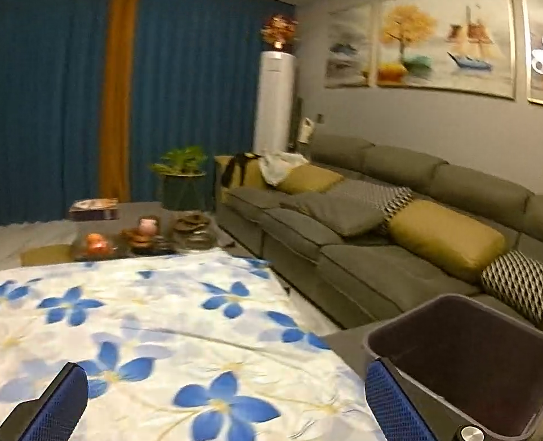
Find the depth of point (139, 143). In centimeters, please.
302.4
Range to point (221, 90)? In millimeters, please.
3280
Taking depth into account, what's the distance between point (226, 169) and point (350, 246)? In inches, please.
57.9
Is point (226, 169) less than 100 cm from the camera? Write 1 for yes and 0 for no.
0
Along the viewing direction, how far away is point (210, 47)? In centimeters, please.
310.3
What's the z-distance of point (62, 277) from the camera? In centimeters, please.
48.8
